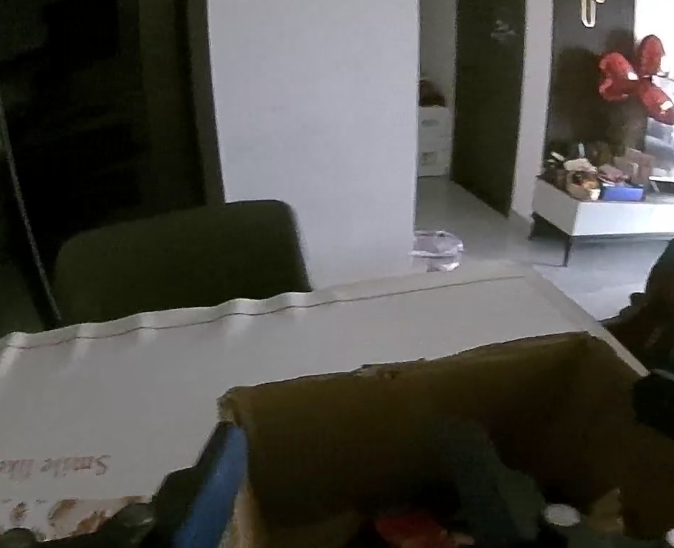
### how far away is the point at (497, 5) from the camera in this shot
Maybe 2.394 m.

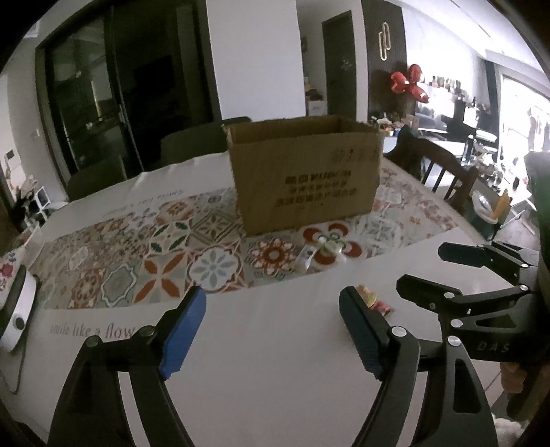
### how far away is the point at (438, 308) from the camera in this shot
Maybe 0.089 m.

